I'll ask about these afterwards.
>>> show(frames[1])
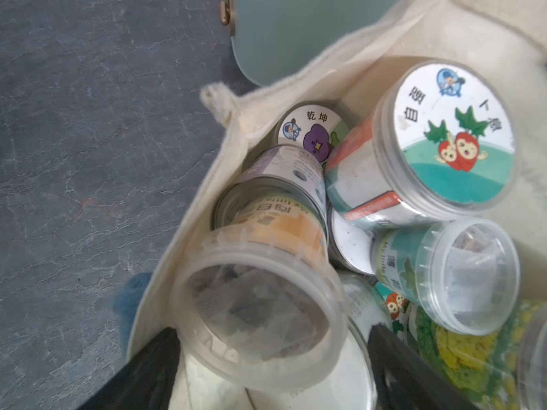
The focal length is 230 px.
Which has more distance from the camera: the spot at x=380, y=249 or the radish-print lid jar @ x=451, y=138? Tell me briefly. The spot at x=380, y=249 is farther.
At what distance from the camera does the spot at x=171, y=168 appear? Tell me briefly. About 27.1 cm.
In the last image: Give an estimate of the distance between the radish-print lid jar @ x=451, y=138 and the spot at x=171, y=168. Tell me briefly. Roughly 26.1 cm.
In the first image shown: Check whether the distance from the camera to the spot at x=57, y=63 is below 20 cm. Nope
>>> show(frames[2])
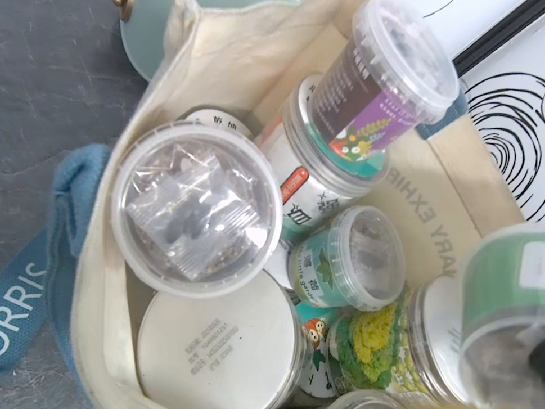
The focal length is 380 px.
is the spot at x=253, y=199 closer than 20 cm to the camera Yep
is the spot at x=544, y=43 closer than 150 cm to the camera Yep
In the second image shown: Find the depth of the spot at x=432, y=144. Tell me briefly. Around 28.1 cm.
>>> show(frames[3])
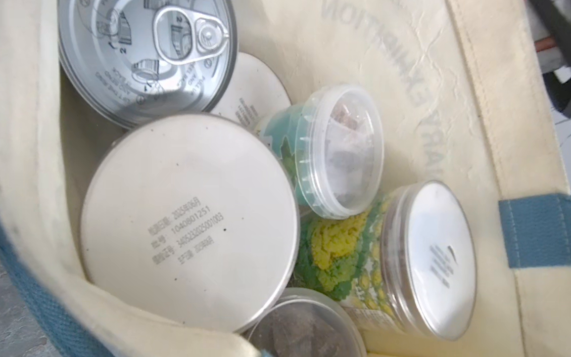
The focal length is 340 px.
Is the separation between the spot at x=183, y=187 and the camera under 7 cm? Nope
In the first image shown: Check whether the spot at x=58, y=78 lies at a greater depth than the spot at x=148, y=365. Yep
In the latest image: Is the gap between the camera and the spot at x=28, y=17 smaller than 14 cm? Yep
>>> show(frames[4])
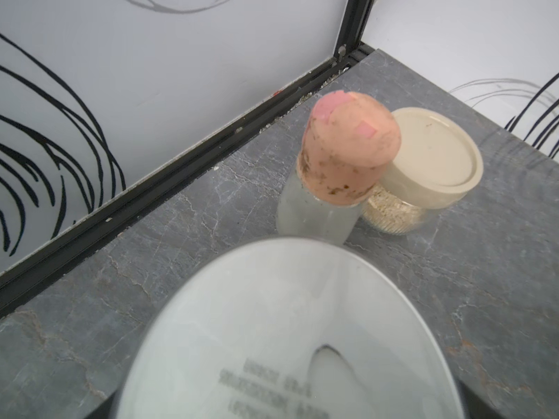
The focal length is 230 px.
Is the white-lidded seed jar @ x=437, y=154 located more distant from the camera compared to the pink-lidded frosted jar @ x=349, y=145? Yep
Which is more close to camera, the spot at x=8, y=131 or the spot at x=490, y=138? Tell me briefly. Pretty sure it's the spot at x=8, y=131.
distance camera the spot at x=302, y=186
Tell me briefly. Around 14.1 cm.
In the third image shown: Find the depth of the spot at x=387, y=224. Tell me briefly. I'd estimate 18.6 cm.
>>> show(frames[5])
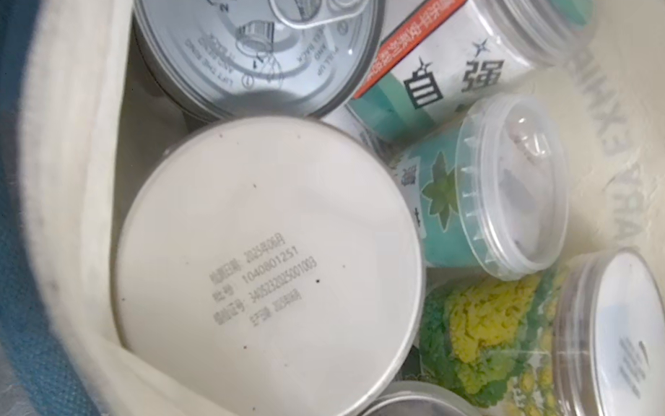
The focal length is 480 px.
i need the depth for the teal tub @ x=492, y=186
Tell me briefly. Looks like 18.3 cm.
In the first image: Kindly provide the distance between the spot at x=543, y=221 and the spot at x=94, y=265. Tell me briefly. It comes to 39.0 cm.
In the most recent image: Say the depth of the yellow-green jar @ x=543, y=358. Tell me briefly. Somewhere near 18.2 cm.
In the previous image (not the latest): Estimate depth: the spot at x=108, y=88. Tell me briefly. Maybe 18.9 cm.
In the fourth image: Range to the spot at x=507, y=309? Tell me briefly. Around 19.9 cm.
